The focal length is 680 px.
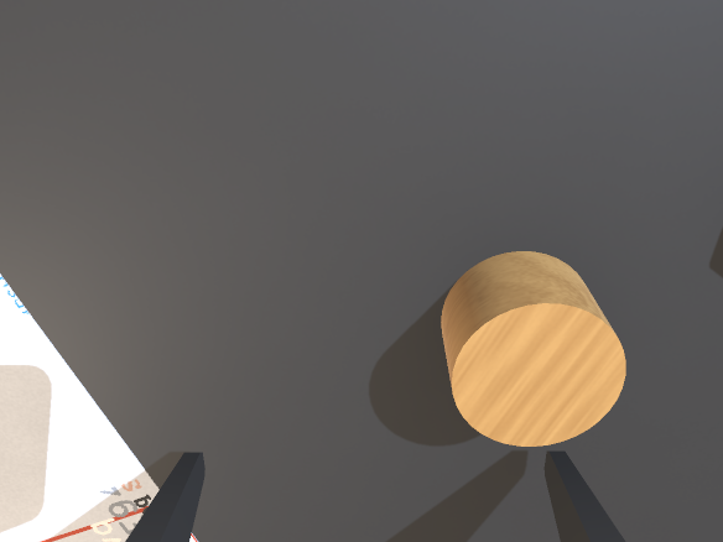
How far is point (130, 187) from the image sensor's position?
0.403ft

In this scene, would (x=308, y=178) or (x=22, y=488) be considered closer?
(x=308, y=178)

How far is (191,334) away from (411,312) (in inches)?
1.75

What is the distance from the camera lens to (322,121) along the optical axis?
0.384 feet

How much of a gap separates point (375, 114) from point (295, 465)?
8.0 centimetres

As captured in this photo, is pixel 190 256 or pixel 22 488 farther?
pixel 22 488

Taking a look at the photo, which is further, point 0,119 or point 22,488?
point 22,488

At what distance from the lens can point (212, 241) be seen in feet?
0.418

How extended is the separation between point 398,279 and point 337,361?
0.074 feet

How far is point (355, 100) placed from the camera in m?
0.115

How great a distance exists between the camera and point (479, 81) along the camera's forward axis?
0.113 meters

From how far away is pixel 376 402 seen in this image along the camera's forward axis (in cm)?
14.3

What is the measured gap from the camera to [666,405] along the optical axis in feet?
0.467

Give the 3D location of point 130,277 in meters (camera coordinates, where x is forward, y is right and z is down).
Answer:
(0.131, -0.044, 0.001)

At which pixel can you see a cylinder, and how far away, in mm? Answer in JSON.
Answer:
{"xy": [530, 350], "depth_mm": 113}

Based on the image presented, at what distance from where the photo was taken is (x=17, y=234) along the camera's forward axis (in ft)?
0.417

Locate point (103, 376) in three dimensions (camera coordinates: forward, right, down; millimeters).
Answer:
(141, -53, 22)

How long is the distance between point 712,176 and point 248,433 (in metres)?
0.105
